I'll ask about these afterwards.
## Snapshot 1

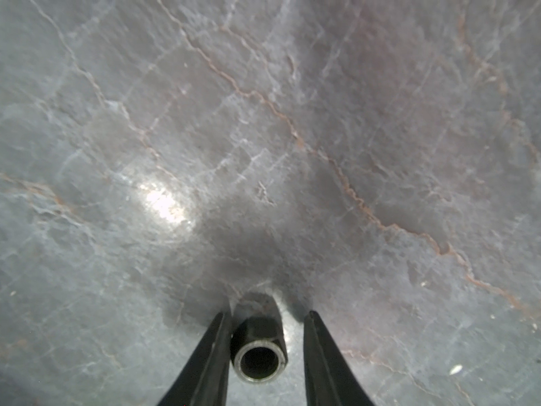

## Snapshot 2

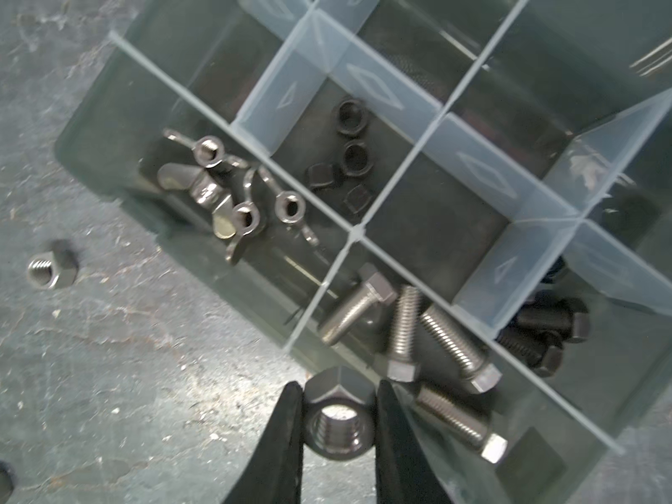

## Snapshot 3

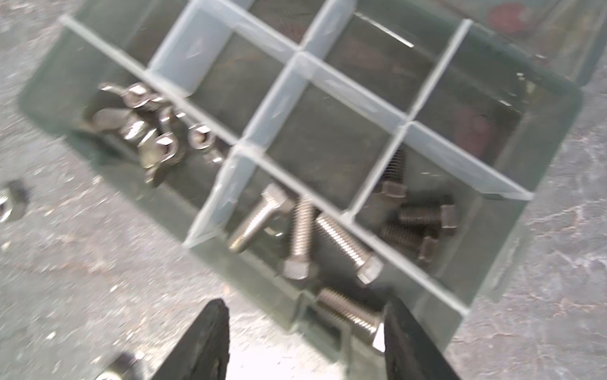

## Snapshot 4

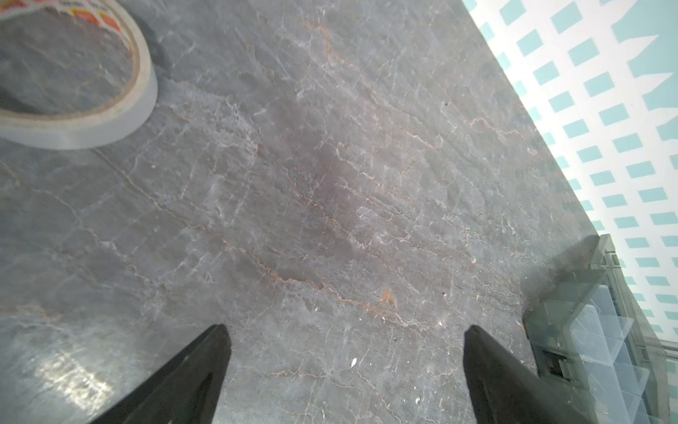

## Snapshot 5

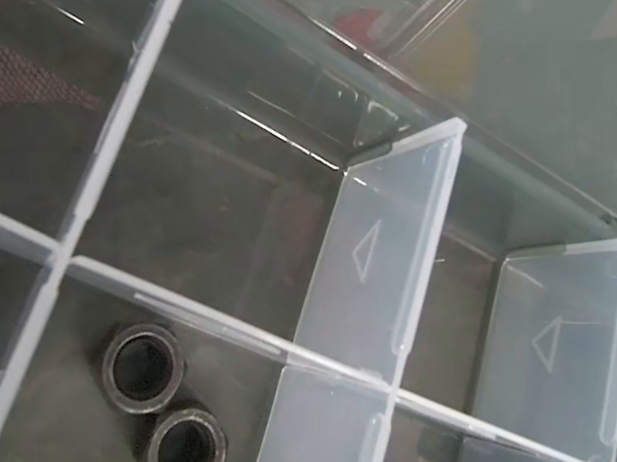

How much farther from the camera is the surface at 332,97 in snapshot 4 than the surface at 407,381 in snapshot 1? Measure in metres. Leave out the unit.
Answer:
0.116
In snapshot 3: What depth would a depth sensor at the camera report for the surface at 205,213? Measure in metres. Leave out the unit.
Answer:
0.181
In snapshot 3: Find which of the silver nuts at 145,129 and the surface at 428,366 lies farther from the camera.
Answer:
silver nuts at 145,129
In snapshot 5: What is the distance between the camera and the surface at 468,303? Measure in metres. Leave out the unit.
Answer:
0.213
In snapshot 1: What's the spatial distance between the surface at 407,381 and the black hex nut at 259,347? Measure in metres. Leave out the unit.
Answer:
0.080
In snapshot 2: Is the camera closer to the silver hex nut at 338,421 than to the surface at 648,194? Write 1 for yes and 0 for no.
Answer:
1
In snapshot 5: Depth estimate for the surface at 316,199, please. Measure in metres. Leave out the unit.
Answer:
0.188
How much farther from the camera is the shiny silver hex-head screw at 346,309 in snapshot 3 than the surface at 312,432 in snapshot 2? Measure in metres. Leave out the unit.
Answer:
0.123
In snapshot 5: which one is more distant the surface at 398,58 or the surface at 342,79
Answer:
surface at 398,58
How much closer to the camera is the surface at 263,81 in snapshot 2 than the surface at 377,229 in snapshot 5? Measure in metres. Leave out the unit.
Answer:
0.036
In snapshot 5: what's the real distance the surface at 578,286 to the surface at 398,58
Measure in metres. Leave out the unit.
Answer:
0.093
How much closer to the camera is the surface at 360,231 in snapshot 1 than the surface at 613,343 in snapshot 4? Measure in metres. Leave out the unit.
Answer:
0.231
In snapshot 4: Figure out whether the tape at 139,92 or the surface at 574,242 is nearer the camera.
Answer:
tape at 139,92
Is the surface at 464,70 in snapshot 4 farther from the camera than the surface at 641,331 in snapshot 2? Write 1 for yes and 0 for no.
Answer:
1
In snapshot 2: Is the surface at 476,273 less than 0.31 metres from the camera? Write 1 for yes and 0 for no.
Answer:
1
